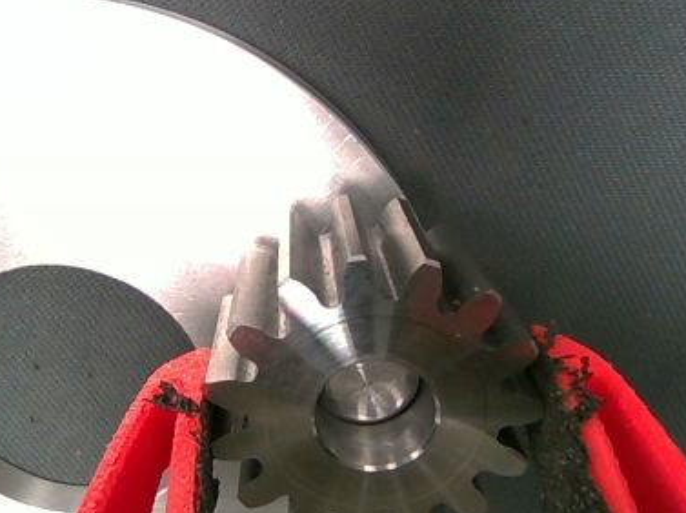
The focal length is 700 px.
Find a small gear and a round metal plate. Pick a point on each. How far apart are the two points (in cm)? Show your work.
Small gear: at (366, 375), depth: about 8.9 cm
Round metal plate: at (111, 139), depth: about 10.9 cm
Difference in the image plane: about 4.9 cm
Depth difference = 10.9 - 8.9 = 2.0 cm
Straight-line distance = sqrt(difference in the image plane^2 + depth difference^2) = sqrt(4.9^2 + 2.0^2) = 5.3 cm
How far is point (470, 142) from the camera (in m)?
0.119
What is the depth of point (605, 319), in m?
0.130
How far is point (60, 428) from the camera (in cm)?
13.3
